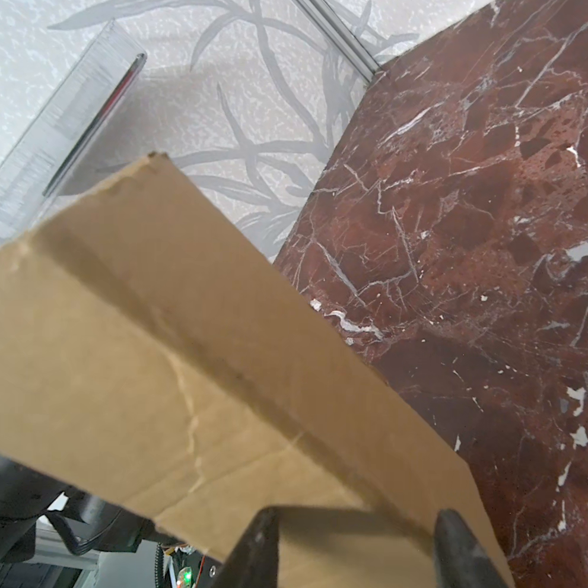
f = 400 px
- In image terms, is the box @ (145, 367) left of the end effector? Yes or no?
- yes
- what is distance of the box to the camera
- about 7.3 centimetres
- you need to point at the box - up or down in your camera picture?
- up
